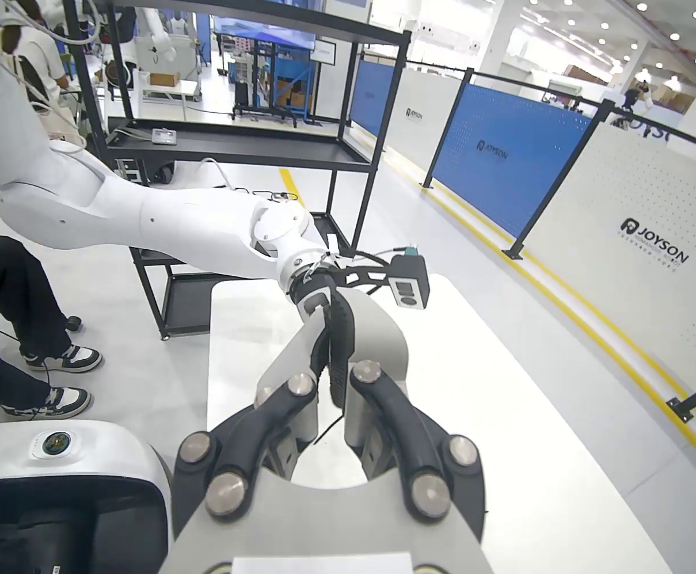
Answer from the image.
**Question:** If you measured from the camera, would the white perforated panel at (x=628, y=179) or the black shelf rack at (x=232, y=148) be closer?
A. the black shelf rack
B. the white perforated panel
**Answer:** A.

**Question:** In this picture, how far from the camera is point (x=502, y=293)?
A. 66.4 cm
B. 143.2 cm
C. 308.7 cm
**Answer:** B.

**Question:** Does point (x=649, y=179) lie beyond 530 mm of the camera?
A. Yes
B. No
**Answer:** A.

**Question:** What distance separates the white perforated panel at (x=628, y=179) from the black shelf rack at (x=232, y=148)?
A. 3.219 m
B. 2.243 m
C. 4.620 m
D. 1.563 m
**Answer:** D.

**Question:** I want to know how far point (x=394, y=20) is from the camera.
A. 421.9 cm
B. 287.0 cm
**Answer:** B.

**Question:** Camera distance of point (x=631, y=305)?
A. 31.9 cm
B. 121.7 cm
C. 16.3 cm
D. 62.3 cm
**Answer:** B.

